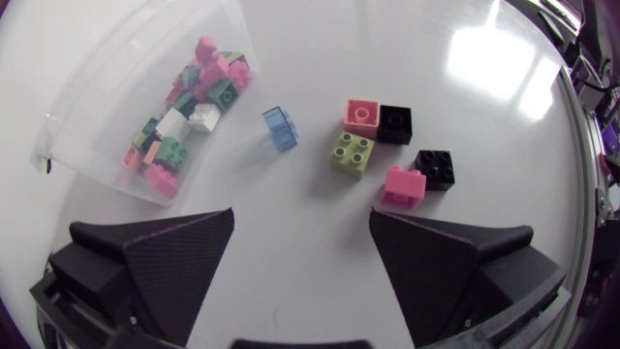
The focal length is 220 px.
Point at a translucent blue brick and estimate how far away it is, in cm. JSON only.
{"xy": [276, 116], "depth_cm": 21.2}
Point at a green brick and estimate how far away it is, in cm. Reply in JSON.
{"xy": [350, 155], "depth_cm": 18.7}
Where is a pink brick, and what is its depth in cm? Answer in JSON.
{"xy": [405, 183], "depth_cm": 15.2}
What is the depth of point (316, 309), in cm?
14.8
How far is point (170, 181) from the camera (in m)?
0.217
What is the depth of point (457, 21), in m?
0.284
